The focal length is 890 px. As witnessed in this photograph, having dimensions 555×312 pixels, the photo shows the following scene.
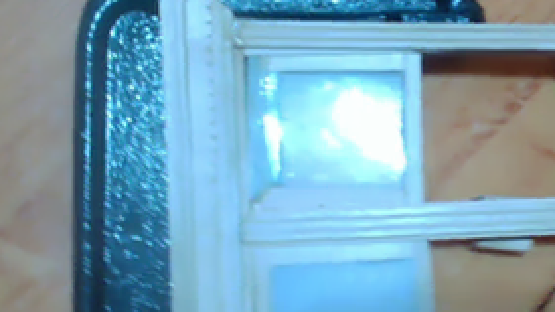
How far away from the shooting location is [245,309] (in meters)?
0.29

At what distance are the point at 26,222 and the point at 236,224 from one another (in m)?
0.08

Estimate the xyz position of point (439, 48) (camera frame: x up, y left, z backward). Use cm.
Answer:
(3.6, -5.3, -29.4)

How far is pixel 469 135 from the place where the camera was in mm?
324

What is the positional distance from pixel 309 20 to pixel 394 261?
8.8 cm

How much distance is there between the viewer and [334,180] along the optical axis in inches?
11.82

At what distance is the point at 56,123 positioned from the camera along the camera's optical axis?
32.7cm

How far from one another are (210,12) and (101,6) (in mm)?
42

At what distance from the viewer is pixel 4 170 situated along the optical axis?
325mm

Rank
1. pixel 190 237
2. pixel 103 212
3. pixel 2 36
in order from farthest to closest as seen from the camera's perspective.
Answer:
1. pixel 2 36
2. pixel 103 212
3. pixel 190 237

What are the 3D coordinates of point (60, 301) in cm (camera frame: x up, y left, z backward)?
(-5.0, 7.4, -32.0)

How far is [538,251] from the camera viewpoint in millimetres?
318

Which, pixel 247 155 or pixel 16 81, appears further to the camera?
pixel 16 81

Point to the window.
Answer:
(354, 230)

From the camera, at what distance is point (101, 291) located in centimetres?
30.6

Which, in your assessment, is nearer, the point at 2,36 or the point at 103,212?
the point at 103,212

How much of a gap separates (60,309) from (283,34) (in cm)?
12.2

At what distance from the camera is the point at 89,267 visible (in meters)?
0.31
